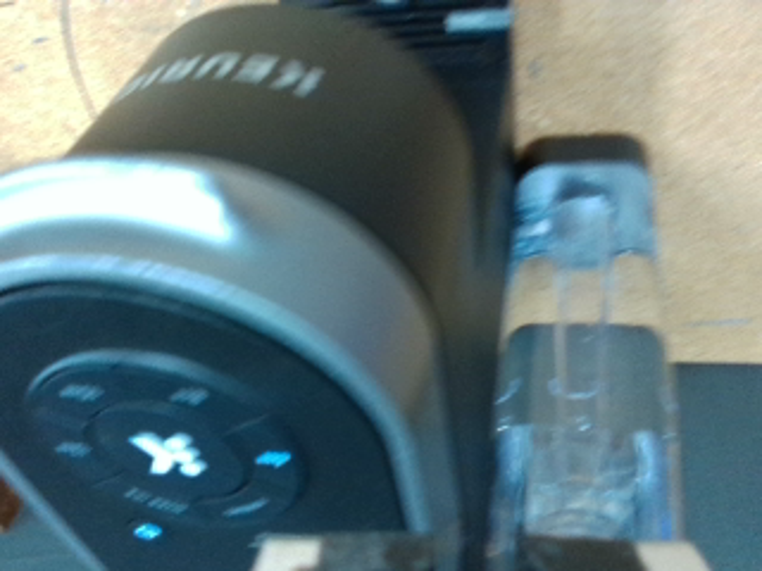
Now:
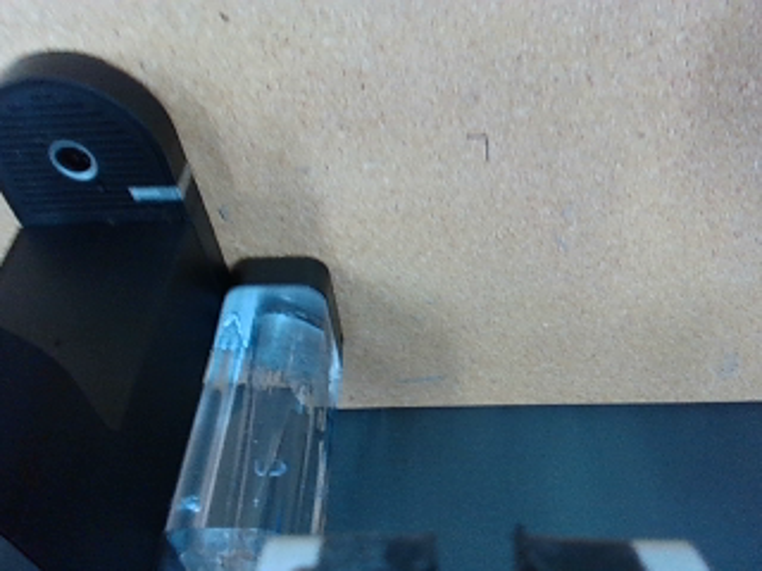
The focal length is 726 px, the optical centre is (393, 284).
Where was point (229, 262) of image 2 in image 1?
[520, 144]
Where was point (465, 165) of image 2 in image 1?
out of view
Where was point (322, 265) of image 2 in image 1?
[644, 145]
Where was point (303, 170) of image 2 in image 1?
out of view
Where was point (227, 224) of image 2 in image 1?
[534, 86]
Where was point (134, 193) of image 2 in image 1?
[449, 22]
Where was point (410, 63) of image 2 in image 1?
out of view
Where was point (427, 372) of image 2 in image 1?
[731, 311]
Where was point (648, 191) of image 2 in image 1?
out of view
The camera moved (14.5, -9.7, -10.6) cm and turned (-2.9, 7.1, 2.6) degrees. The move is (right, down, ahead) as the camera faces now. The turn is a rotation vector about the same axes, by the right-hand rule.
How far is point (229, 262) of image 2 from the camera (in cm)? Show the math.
Match in image 1: (520, 144)
Lens distortion: small
Corrected for the turn = (520, 144) rotated by (2.9, -7.1, -2.6) degrees = (422, 104)
Shift in x = 422 - 229 = 193 px
Pixels from centre = 422 - 393 = 29 px
Depth = (focal length * move right - pixels from centre * move ahead) / shift = (726 * 14.5 - 29 * (-10.6)) / 193 = (10527 - (-307.4)) / 193 = 10834.4 / 193 = 56.1 cm
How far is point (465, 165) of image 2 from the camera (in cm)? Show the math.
Match in image 1: out of view, so can't triangulate
Estimated depth ≈ 48.3 cm
